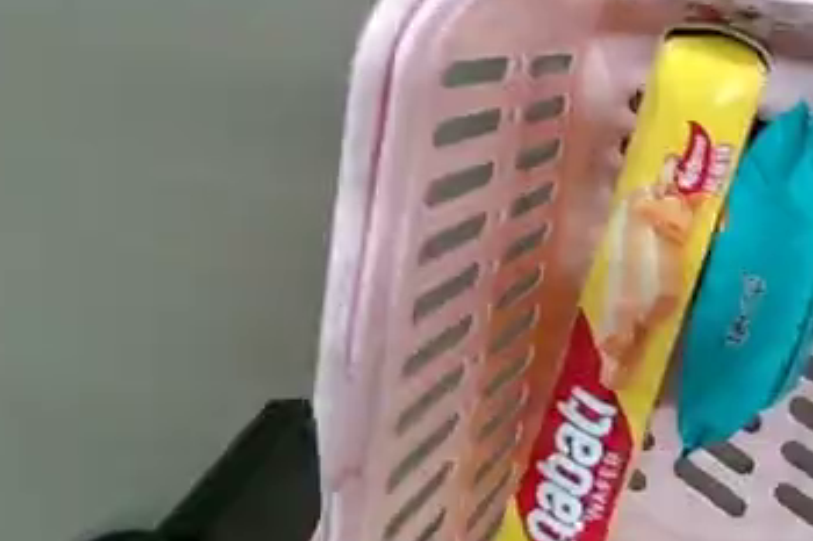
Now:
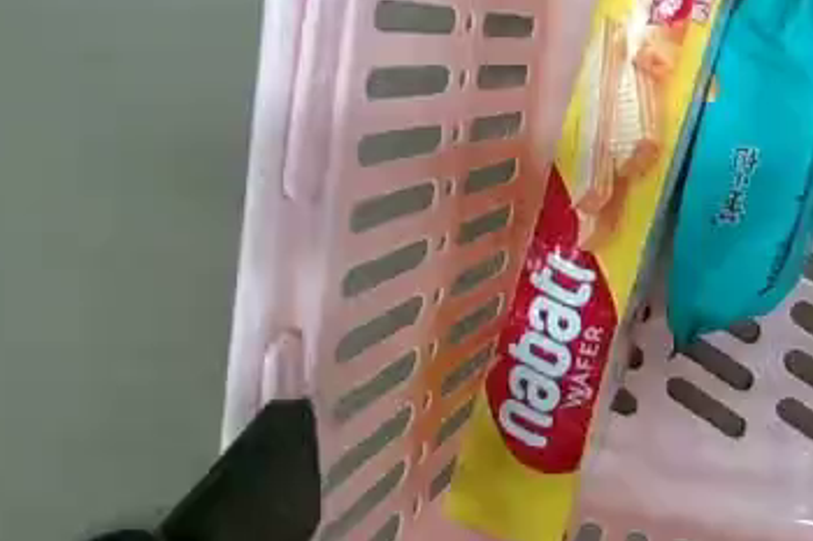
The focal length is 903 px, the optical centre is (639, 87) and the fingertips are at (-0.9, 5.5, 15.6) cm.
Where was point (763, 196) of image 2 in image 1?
[767, 323]
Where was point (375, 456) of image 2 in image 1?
out of view
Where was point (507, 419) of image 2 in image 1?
[534, 526]
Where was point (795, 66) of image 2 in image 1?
[799, 212]
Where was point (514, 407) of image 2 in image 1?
[541, 516]
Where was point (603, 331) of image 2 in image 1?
[621, 457]
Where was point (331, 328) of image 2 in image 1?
[384, 466]
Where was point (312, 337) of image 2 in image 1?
[369, 478]
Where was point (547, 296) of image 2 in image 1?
[572, 424]
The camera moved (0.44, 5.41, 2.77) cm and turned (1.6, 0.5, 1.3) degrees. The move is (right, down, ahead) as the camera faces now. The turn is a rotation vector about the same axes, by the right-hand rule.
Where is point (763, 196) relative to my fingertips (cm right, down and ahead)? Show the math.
Same point in image 1: (767, 323)
Lens distortion: small
With the camera's turn undone = (767, 323) rotated by (-1.6, -0.5, -1.3) degrees = (766, 347)
Disparity in y = 347 - 196 = 151 px
Pixels from centre = 347 - 87 = 260 px
Depth = (focal length * move down - pixels from centre * move ahead) / disparity = (903 * 5.41 - 260 * 2.77) / 151 = (4885.23 - 720.2) / 151 = 4165.03 / 151 = 27.6 cm
Right of the camera = (x - centre x) * depth / focal length = (763 - 639) * 27.6 / 903 = 3.8 cm
Down from the camera = (y - centre y) * depth / focal length = (196 - 87) * 27.6 / 903 = 3.3 cm
From the fingertips = (right, down, depth) - fingertips = (3.8, 3.3, 27.6) - (-0.9, 5.5, 15.6) = (4.7, -2.2, 12.0) cm
If I closed now, would that point be between the fingertips? no
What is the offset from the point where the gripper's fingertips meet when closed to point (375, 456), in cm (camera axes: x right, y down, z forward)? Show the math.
Same point in image 1: out of view, so can't triangulate
Estimated depth ~ 24.6 cm
Right of the camera = (x - centre x) * depth / focal length = (375 - 639) * 24.6 / 903 = -7.2 cm
Down from the camera = (y - centre y) * depth / focal length = (456 - 87) * 24.6 / 903 = 10.1 cm
From the fingertips = (right, down, depth) - fingertips = (-7.2, 10.1, 24.6) - (-0.9, 5.5, 15.6) = (-6.3, 4.6, 9.0) cm
If I closed now, would that point be between the fingertips? no
